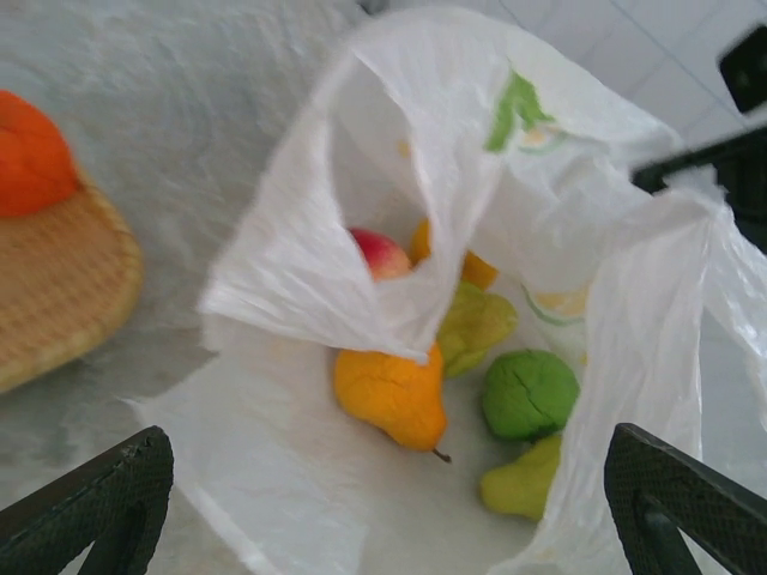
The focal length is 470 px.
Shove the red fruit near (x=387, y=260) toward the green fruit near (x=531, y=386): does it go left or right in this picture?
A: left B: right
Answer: B: right
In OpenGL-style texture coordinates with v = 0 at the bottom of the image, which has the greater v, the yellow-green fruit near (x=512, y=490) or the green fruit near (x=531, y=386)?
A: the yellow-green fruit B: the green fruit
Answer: B: the green fruit
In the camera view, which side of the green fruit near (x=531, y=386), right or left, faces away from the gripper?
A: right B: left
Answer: A: right
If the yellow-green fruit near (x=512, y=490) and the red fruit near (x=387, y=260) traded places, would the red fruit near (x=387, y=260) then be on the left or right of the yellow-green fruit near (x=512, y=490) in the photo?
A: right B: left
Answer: A: right
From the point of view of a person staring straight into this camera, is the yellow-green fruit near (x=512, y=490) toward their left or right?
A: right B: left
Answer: B: left
